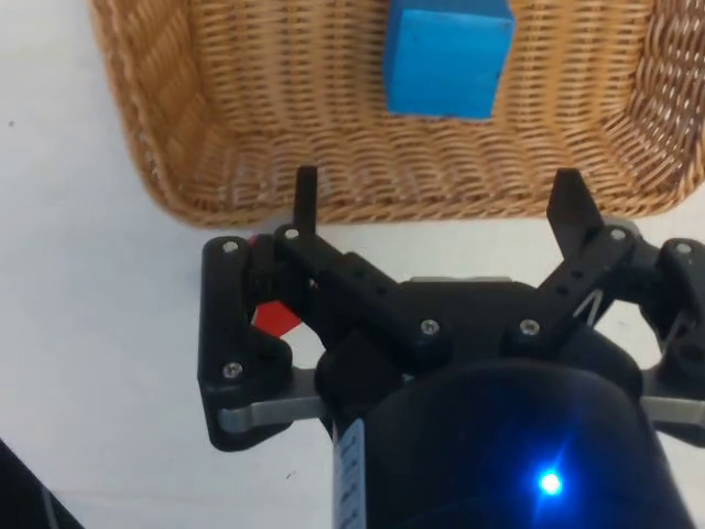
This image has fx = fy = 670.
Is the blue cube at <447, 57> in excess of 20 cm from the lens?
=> Yes.
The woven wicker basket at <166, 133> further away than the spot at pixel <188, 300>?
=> No.
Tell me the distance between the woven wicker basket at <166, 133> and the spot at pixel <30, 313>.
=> ~23.4 cm.
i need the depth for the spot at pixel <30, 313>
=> ~49.5 cm.
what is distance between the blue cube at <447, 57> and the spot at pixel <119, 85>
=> ~14.9 cm.
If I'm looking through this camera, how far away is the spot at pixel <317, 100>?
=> ~37.0 cm.
